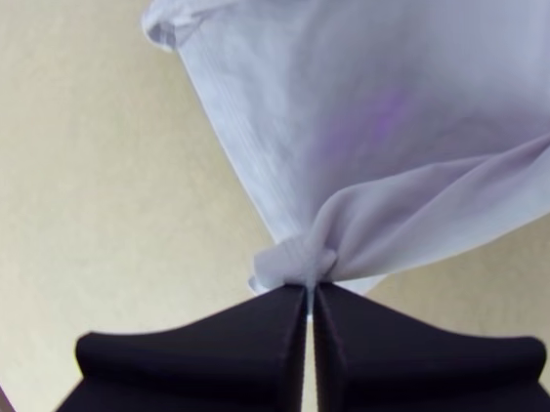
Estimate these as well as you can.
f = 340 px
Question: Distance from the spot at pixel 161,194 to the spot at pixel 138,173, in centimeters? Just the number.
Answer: 2.2

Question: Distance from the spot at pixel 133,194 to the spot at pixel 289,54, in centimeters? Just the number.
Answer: 13.5

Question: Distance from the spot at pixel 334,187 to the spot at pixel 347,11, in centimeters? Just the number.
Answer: 12.3

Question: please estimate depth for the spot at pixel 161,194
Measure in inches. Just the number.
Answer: 8.1

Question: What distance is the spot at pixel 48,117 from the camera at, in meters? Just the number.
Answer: 0.209

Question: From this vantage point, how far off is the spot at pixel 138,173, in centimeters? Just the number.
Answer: 20.7

